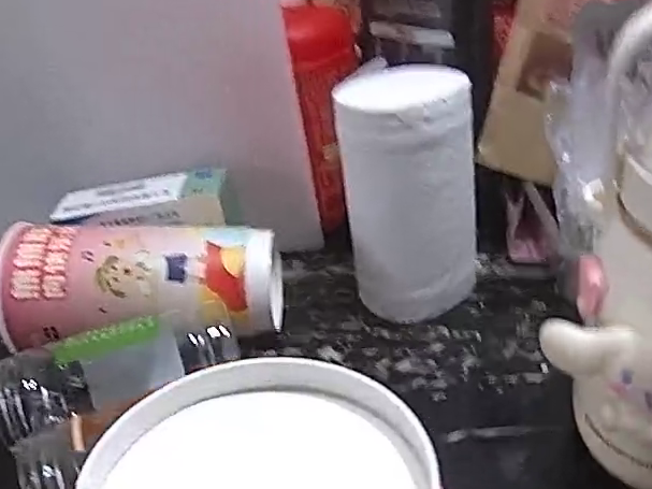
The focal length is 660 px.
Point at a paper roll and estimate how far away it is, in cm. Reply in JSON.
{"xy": [403, 126], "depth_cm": 31.4}
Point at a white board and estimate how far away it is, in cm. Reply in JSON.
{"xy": [128, 48], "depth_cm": 40.1}
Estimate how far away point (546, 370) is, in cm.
33.1
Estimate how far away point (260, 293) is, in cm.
36.1
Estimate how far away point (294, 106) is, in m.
0.404
